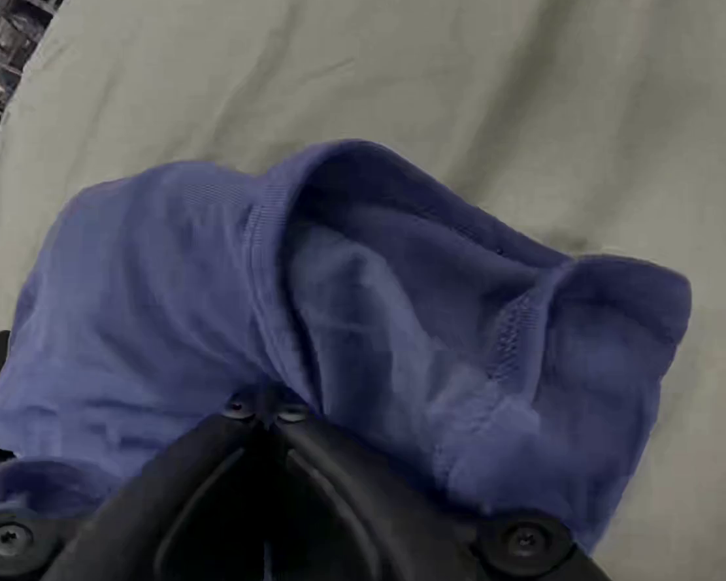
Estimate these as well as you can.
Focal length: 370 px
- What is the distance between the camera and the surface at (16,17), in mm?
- 1178 mm.
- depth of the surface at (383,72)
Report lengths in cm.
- 12.6 cm.
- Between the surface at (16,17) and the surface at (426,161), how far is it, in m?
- 3.007 m.
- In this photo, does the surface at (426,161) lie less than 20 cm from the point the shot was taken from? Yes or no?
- Yes.
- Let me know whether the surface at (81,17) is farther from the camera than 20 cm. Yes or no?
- Yes.
